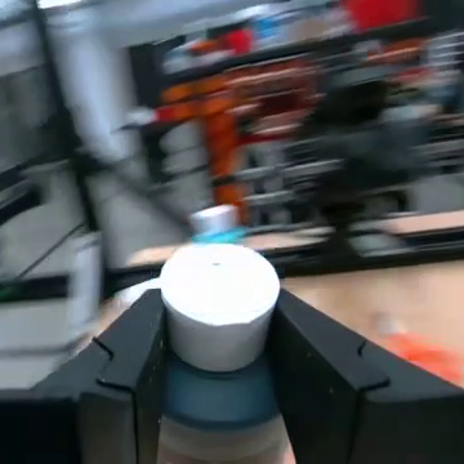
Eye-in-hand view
Is the white cap at (218, 277)'s width under 2 in? Yes or no?

Yes

What's the distance to the white cap at (218, 277) from the camera position, in inches? A rough figure will do.

About 4 in

